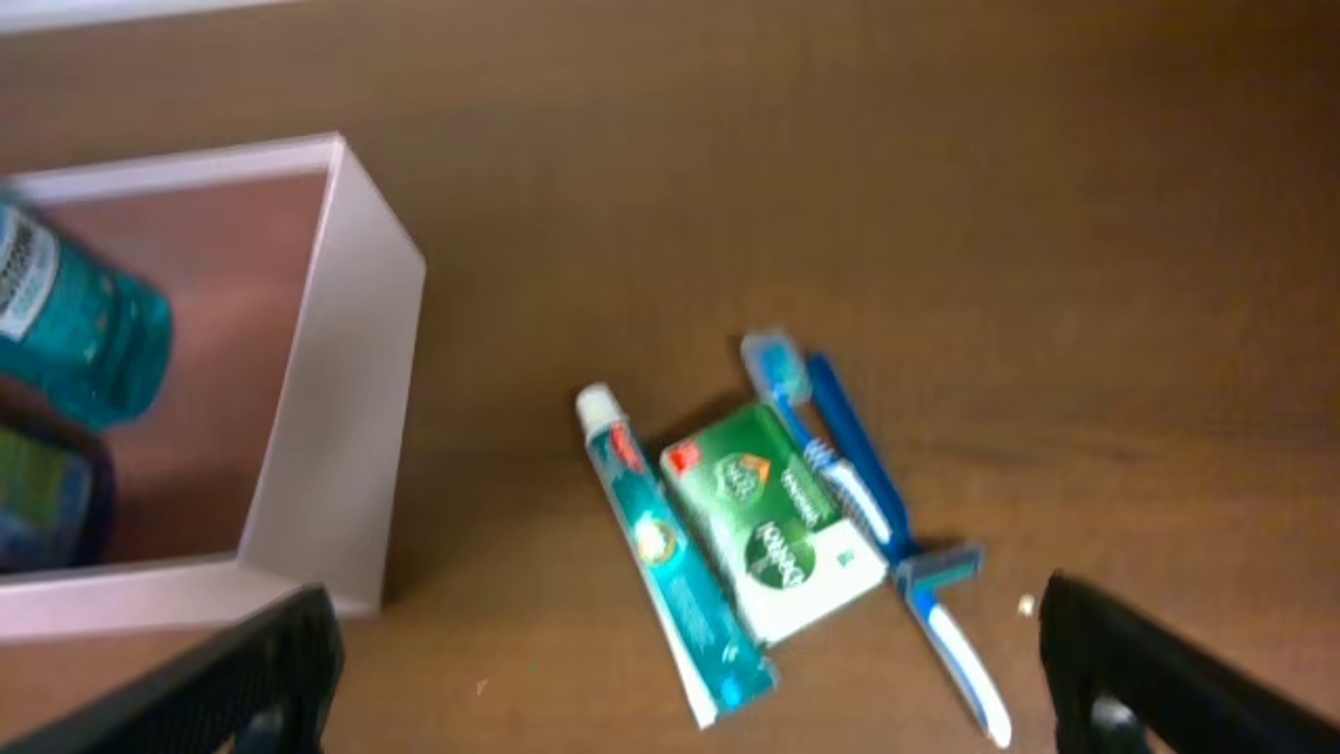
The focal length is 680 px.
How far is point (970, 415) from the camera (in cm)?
30.9
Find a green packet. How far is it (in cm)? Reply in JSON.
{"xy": [798, 558], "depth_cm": 25.6}
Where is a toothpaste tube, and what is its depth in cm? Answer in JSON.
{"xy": [727, 673], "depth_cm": 25.8}
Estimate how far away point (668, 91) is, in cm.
43.8
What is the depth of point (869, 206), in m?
0.375
